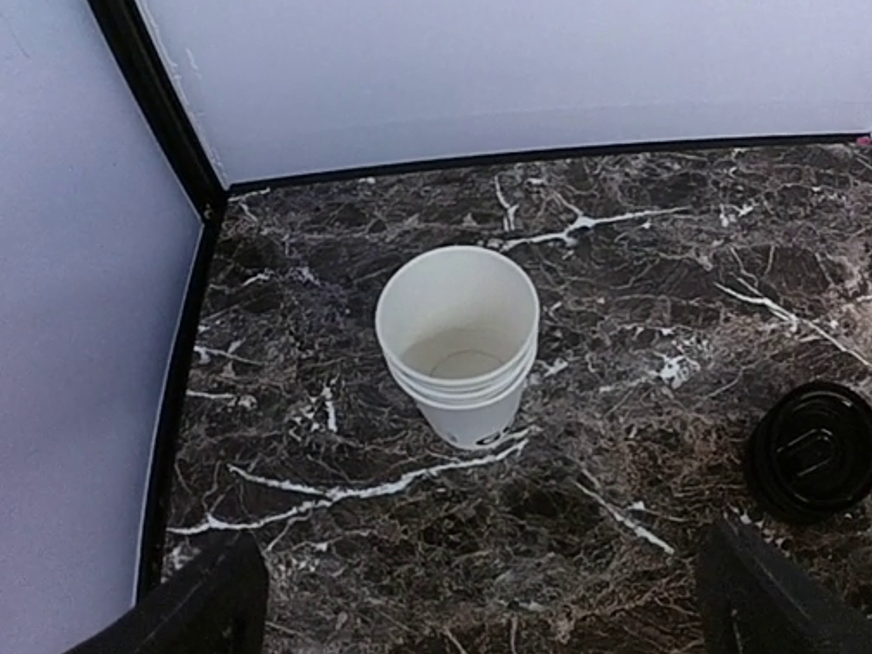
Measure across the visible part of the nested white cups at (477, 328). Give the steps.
Real size ≈ 9.0 cm
Endpoints: (402, 388), (533, 285)
Size in pixels = sqrt((533 - 402)^2 + (388 - 285)^2) = 167 px
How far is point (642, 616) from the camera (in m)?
0.067
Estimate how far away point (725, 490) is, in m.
0.372
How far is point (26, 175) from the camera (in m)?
0.340
